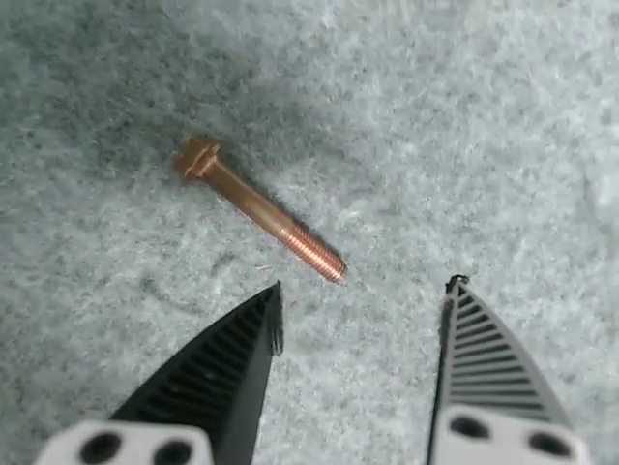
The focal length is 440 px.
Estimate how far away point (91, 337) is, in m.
0.163
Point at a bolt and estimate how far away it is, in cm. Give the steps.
Pixel: (259, 208)
Edge pixels: (182, 145), (342, 259)
Size in the image = sqrt((342 - 182)^2 + (259 - 145)^2) = 196 px
Real size ≈ 7.6 cm
Depth = focal length * real size / size in the image = 440 * 7.6 / 196 = 17.1 cm
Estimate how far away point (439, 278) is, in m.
0.186
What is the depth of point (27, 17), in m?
0.155
